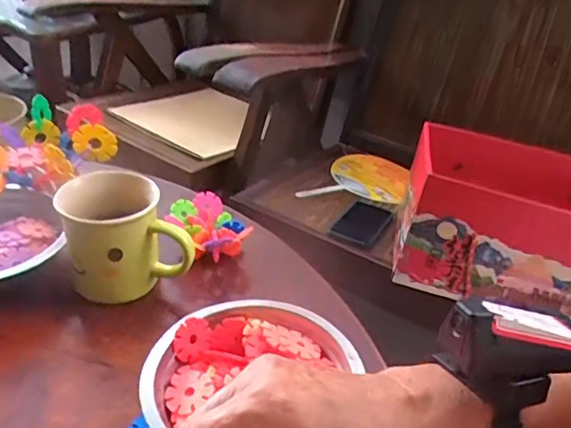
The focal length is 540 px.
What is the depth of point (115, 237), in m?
0.438
